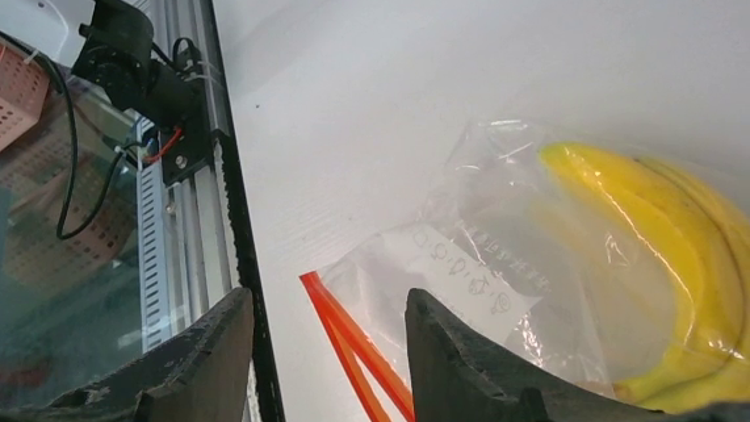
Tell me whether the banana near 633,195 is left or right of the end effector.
Right.

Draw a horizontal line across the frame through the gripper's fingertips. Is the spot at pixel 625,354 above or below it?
Below.

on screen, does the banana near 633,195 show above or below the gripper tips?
Above.

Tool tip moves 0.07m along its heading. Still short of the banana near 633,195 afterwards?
Yes.

